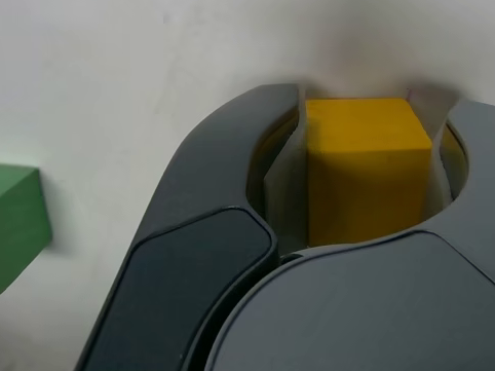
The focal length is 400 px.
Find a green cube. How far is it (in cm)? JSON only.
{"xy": [8, 226], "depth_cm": 16.5}
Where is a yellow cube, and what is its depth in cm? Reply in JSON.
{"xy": [369, 146], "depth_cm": 11.4}
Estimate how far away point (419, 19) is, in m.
0.140
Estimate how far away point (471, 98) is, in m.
0.150
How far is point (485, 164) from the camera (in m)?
0.078
